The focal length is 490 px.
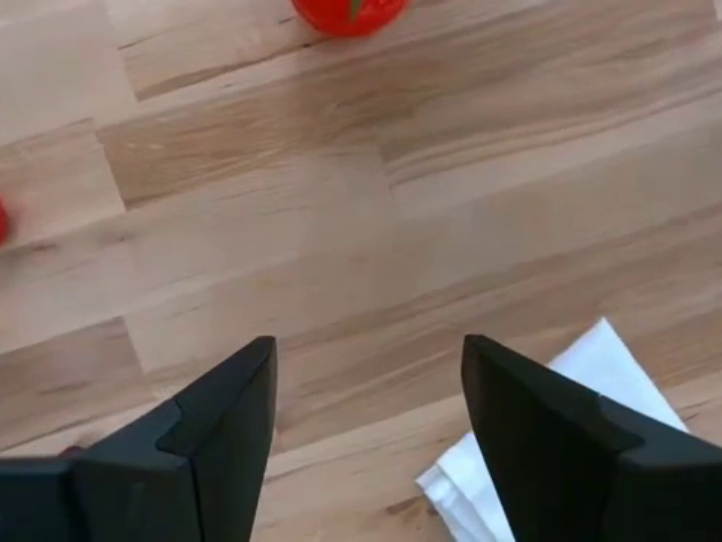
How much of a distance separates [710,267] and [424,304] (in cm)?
14.5

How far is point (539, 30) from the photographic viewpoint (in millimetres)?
229

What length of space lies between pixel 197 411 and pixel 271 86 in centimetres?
18.1

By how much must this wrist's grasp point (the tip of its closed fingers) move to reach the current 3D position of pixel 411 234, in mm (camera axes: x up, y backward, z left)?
(36, -122, -20)

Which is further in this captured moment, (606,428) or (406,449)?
(406,449)

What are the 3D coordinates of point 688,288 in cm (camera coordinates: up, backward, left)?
(-0.9, -25.2, -16.2)

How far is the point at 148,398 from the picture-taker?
22.5 cm

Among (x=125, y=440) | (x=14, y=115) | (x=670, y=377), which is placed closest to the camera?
(x=125, y=440)

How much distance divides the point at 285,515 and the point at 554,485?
0.202m

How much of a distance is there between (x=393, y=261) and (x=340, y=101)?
77 millimetres

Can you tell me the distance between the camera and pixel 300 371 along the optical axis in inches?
9.16

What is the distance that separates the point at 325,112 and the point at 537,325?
0.144 meters

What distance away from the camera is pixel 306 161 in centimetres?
22.2

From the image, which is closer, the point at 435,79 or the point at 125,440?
the point at 125,440

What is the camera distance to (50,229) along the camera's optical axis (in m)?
0.212

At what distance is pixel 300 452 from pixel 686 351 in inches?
7.88

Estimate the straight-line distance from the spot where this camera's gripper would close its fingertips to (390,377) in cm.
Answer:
13.3

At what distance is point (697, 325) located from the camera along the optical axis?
254 mm

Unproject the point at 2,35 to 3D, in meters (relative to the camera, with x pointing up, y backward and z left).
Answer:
(0.103, -0.201, 0.156)

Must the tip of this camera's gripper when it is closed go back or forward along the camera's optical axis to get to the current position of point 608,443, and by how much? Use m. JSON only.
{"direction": "back", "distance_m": 0.048}

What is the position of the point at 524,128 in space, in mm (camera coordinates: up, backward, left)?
(66, -233, -76)

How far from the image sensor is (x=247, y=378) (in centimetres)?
8.1

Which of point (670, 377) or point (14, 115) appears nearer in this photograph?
point (14, 115)

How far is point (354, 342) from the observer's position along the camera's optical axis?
234 mm

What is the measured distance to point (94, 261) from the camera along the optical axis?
216mm

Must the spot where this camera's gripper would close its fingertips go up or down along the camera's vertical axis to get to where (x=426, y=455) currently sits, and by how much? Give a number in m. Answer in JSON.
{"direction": "down", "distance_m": 0.073}

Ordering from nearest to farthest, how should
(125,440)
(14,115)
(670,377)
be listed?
(125,440) < (14,115) < (670,377)
